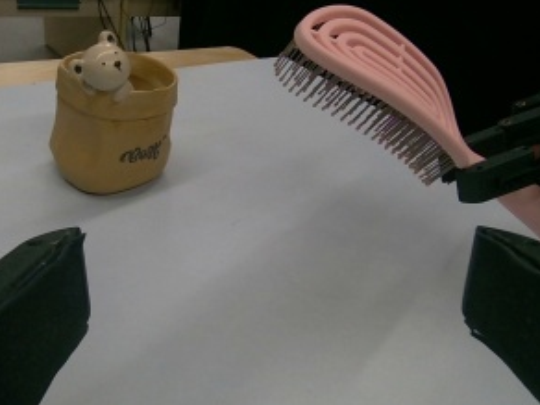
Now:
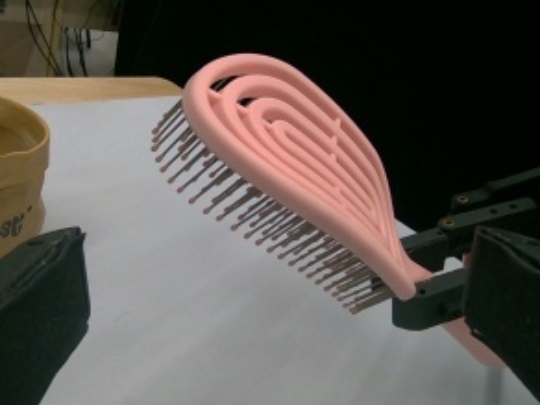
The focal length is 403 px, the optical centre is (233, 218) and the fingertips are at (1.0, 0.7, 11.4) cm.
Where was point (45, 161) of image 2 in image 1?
[175, 99]
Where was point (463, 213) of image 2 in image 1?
[521, 113]
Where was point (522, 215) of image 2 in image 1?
out of view
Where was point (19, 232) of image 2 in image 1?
[157, 156]
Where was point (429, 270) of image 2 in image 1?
[486, 157]
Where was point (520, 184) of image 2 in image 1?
out of view
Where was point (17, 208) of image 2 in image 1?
[157, 135]
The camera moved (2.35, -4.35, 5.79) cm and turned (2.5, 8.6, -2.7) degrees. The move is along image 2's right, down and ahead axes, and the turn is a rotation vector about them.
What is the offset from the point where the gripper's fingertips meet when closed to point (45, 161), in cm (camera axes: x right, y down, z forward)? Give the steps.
Match in image 1: (175, 99)
Lens distortion: small
Corrected for the turn = (175, 99) rotated by (-2.5, -8.6, 2.7) degrees = (118, 110)
Disparity in x = 118 - 45 = 73 px
Pixels from centre = 118 - 233 = -115 px
Depth = (focal length * move right - pixels from centre * move ahead) / disparity = (403 * 2.35 - (-115) * 5.79) / 73 = (947.05 - (-665.85)) / 73 = 1612.9 / 73 = 22.1 cm
Right of the camera = (x - centre x) * depth / focal length = (45 - 233) * 22.1 / 403 = -10.3 cm
Down from the camera = (y - centre y) * depth / focal length = (161 - 218) * 22.1 / 403 = -3.1 cm
Offset = (right, down, depth) - fingertips = (-10.3, -3.1, 22.1) - (1.0, 0.7, 11.4) = (-11.3, -3.8, 10.7) cm
Is that point where the fingertips would close? no
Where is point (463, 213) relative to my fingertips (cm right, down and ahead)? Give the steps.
Match in image 1: (521, 113)
Lens distortion: small
Corrected for the turn = (521, 113) rotated by (-2.5, -8.6, 2.7) degrees = (439, 151)
Disparity in y = 151 - 213 = -62 px
Pixels from centre = 151 - 218 = -67 px
Depth = (focal length * move down - pixels from centre * move ahead) / disparity = (403 * (-4.35) - (-67) * 5.79) / (-62) = (-1753.05 - (-387.93)) / (-62) = -1365.12 / (-62) = 22.0 cm
Right of the camera = (x - centre x) * depth / focal length = (463 - 233) * 22.0 / 403 = 12.6 cm
Down from the camera = (y - centre y) * depth / focal length = (213 - 218) * 22.0 / 403 = -0.3 cm
Offset = (right, down, depth) - fingertips = (12.6, -0.3, 22.0) - (1.0, 0.7, 11.4) = (11.6, -1.0, 10.6) cm
Is that point where the fingertips would close? no
